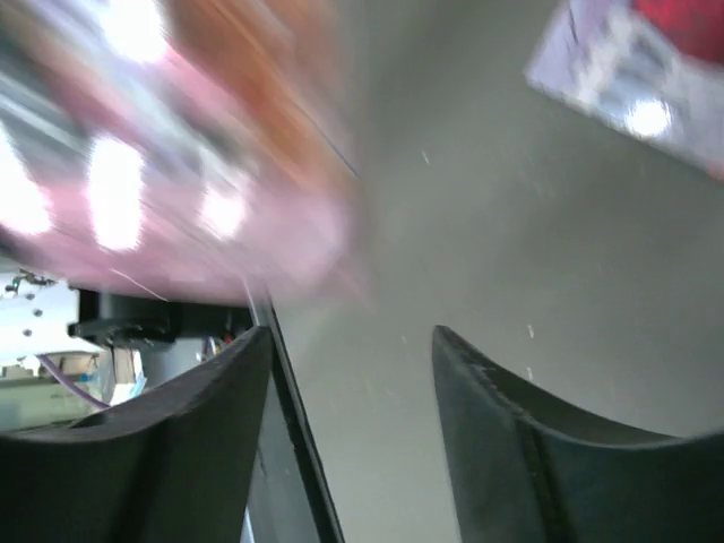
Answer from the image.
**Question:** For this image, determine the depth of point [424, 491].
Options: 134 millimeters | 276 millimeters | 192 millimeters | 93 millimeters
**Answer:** 276 millimeters

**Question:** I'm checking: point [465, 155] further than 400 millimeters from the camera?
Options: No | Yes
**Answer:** No

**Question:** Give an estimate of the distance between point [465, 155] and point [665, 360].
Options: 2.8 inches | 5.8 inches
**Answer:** 5.8 inches

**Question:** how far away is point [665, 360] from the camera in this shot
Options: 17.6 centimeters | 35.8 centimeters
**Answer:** 17.6 centimeters

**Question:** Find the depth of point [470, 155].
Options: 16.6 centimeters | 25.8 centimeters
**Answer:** 25.8 centimeters

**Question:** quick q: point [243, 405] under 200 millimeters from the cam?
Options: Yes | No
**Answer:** Yes

